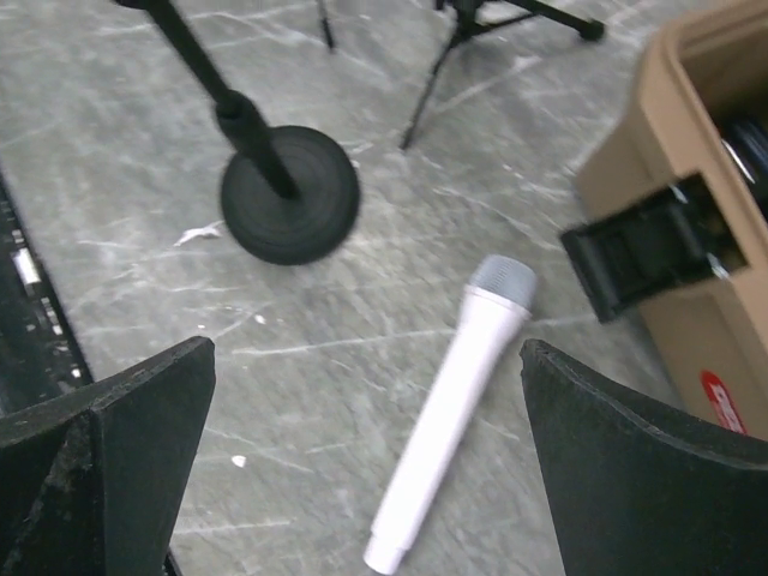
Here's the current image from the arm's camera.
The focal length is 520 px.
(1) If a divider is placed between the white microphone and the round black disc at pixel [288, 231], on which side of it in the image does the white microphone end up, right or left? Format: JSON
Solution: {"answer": "right"}
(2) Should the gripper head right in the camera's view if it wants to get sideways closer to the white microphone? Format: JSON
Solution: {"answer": "yes"}
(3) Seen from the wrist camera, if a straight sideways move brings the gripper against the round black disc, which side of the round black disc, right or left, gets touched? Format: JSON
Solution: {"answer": "right"}
